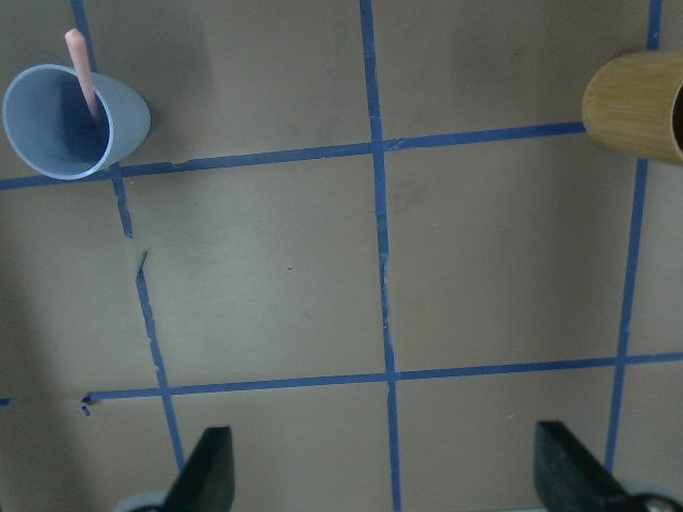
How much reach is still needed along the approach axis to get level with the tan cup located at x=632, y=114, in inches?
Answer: 8.4 in
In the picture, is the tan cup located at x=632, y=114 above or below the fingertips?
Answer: above
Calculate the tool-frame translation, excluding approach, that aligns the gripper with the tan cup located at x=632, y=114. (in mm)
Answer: 195 mm right, 137 mm up
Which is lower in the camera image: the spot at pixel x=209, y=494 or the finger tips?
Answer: the spot at pixel x=209, y=494
